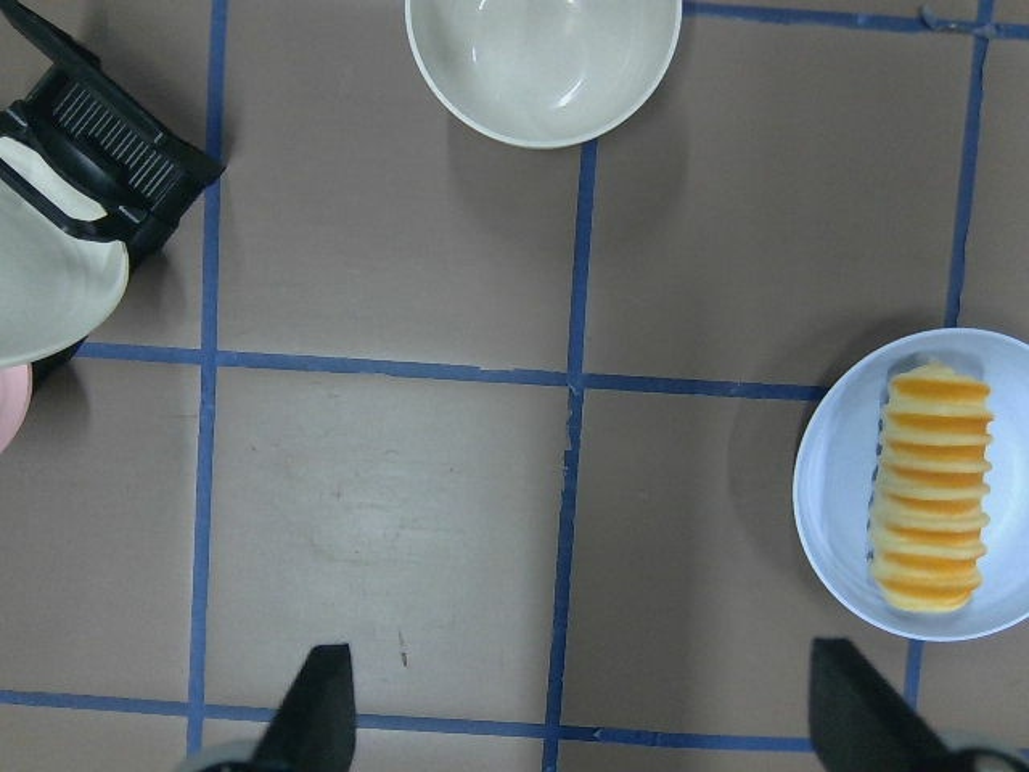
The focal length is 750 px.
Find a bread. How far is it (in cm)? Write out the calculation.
Location: (930, 518)
Edges: (924, 612), (936, 363)
Apparent size = sqrt((936 - 924)^2 + (612 - 363)^2) = 249 px
True size ≈ 15.6 cm
Depth = focal length * true size / apparent size = 750 * 15.6 / 249 = 47.0 cm
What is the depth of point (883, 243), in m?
0.484
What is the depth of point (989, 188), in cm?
48.1
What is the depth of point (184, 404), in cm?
49.1
